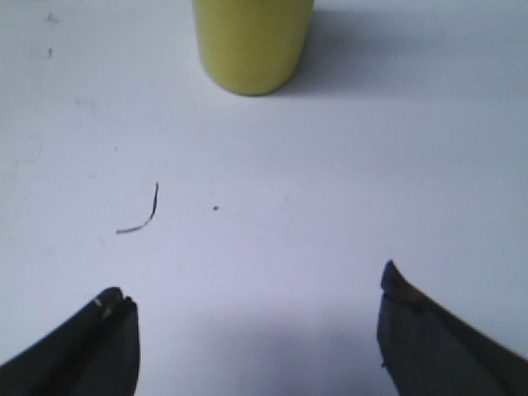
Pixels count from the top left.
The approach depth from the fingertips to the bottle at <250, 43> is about 5.1in.
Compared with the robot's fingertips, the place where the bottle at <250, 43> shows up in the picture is higher.
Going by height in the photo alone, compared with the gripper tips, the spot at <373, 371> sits lower.
